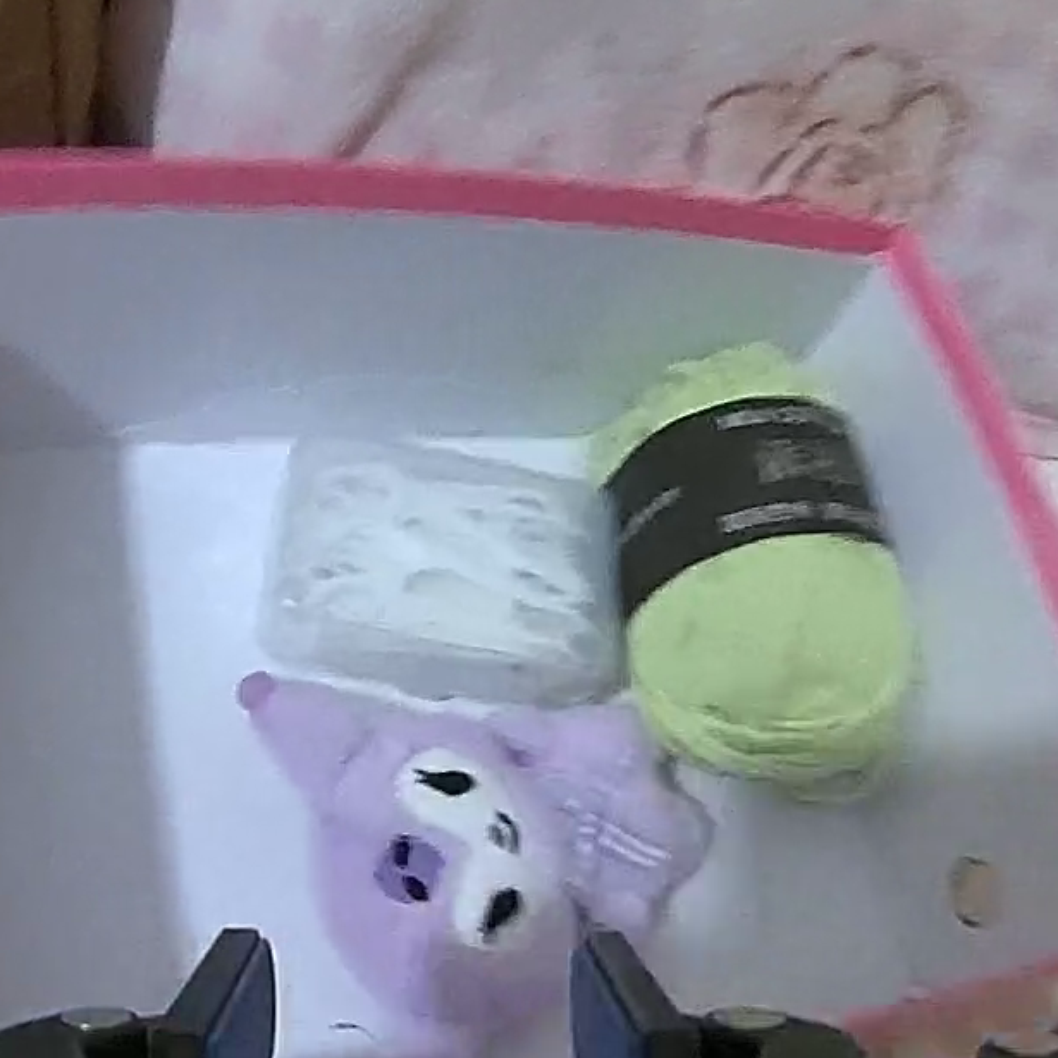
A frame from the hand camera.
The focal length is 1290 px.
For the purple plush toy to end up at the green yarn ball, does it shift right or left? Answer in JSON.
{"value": "right"}
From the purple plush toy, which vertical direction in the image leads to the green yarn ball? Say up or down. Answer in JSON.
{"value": "up"}
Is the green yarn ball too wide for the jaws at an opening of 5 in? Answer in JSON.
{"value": false}
